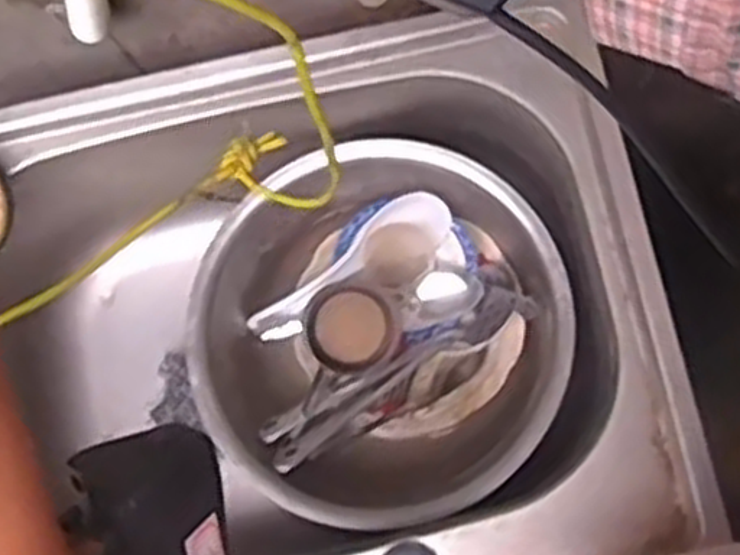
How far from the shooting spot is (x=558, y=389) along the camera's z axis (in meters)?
0.760

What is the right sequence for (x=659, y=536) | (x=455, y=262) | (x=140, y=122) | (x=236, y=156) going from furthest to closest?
(x=455, y=262)
(x=140, y=122)
(x=659, y=536)
(x=236, y=156)

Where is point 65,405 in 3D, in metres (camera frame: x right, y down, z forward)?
(-0.247, 0.104, 0.883)

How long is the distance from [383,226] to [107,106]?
0.223 m

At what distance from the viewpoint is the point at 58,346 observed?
2.899 feet

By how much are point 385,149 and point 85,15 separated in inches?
9.20

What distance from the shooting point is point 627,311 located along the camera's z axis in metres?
0.682

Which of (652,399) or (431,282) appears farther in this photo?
(431,282)

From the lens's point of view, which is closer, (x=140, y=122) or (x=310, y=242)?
(x=140, y=122)

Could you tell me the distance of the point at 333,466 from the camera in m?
0.832

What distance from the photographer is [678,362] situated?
65.6 centimetres

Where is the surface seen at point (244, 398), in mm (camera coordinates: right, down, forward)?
(-98, 95, 839)

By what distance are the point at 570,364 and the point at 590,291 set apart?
56mm

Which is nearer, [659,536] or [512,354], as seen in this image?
[659,536]

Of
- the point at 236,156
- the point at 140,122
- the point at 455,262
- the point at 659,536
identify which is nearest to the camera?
the point at 236,156

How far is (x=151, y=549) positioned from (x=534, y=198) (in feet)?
1.811

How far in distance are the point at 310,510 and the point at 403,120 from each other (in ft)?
0.959

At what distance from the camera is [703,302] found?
55.61 inches

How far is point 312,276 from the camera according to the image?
857 mm

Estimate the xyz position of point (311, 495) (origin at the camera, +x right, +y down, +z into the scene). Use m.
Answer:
(-0.043, 0.162, 0.787)

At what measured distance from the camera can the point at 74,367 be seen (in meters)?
0.888

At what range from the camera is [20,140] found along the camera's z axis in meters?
0.736

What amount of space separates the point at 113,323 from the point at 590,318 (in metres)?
0.404
